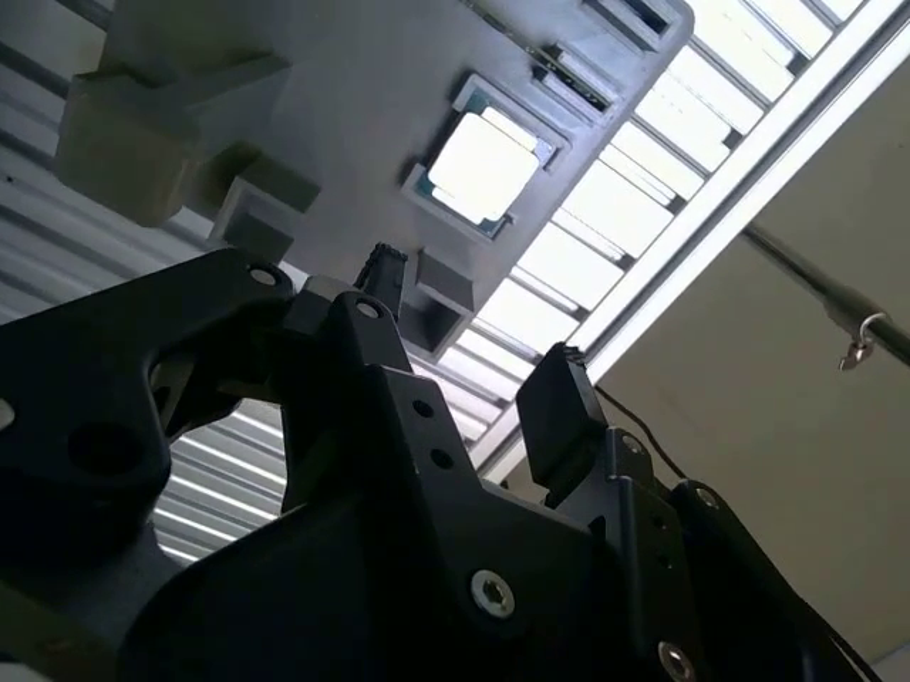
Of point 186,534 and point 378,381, point 186,534 is lower.
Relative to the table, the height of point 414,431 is 22.4 centimetres.
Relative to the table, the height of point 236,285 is 19.4 centimetres.
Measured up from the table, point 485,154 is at 1.8 centimetres.
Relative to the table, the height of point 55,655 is 25.3 centimetres.
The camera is 28.3 centimetres above the table.
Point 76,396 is 23.1 centimetres above the table.
